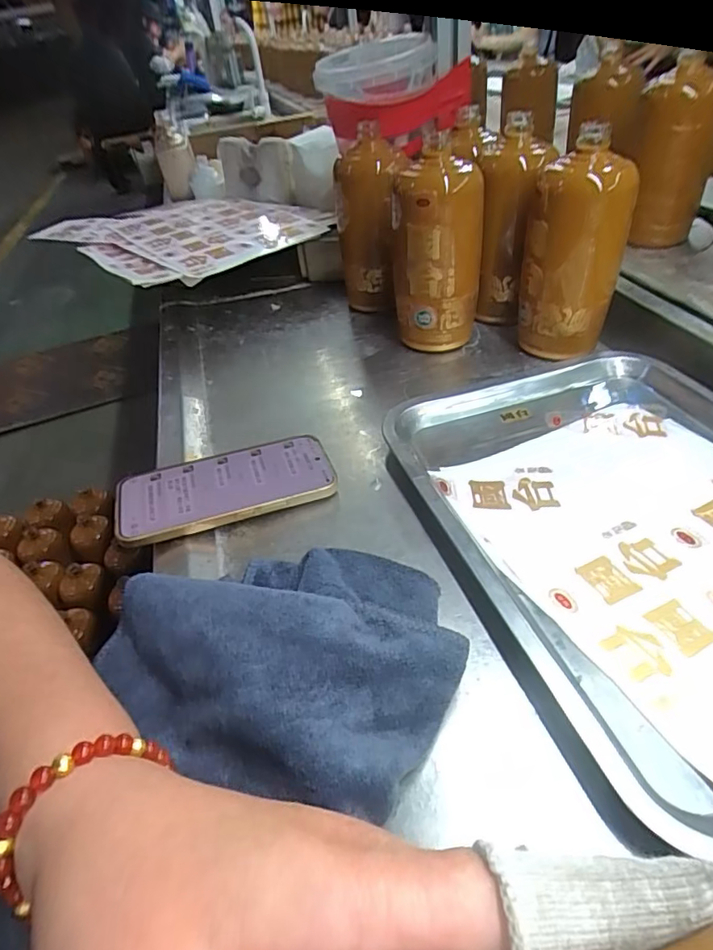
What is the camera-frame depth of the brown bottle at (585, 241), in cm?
50.2
